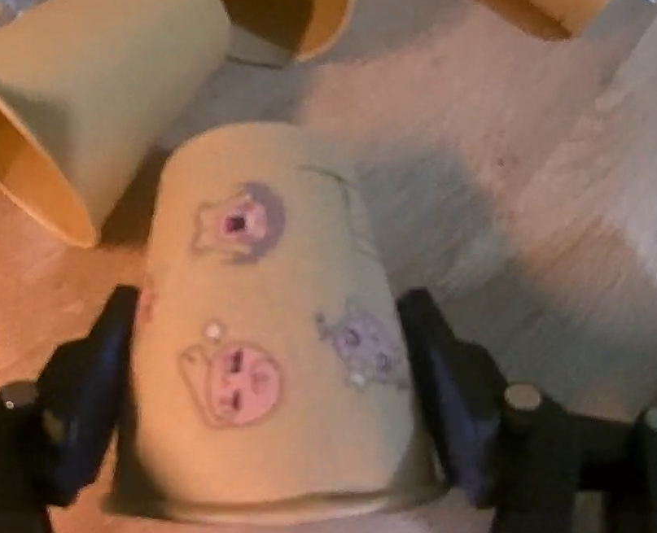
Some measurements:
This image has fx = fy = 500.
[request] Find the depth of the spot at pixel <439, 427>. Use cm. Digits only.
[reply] 9.1
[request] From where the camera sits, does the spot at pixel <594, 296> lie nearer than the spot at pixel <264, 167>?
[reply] Nope.
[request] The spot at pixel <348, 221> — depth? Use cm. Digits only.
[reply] 10.6
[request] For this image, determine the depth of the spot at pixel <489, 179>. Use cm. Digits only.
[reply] 17.7
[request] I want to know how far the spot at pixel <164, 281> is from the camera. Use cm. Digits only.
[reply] 9.6
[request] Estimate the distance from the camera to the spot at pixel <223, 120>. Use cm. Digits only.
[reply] 16.9
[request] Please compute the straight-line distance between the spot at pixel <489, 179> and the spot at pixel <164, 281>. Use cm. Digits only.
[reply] 12.8
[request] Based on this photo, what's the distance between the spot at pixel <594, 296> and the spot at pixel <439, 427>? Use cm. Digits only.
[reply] 11.1
